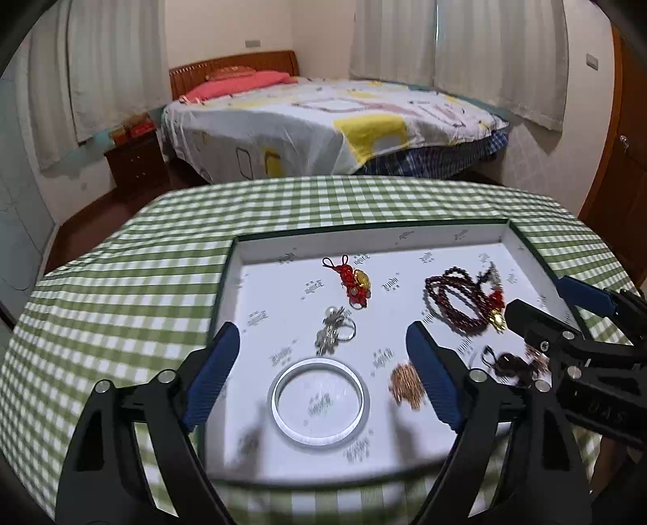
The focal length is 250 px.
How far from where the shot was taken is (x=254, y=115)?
591 millimetres

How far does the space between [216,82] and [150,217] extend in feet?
5.888

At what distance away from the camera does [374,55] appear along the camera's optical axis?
4.676 feet

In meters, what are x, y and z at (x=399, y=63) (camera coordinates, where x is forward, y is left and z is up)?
(1.329, -0.552, 1.435)

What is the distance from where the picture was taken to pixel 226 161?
0.846 metres

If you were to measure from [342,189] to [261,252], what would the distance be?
0.215 metres

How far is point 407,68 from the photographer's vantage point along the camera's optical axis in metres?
1.310

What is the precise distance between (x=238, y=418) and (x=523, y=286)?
0.306 metres

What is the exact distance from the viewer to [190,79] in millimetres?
1527

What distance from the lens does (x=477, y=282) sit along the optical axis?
221 mm

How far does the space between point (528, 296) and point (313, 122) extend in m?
0.475

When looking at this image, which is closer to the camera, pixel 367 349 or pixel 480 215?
pixel 367 349

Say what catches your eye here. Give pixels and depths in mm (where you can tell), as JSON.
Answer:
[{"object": "tray", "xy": [512, 236], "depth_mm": 246}, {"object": "bangle", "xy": [320, 402]}]

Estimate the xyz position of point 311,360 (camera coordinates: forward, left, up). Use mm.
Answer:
(172, 9, -73)

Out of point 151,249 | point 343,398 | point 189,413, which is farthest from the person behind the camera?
point 151,249

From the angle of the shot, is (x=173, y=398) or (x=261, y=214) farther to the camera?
(x=261, y=214)

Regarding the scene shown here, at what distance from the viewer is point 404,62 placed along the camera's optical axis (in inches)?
50.86

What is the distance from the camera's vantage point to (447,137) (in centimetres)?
67.5
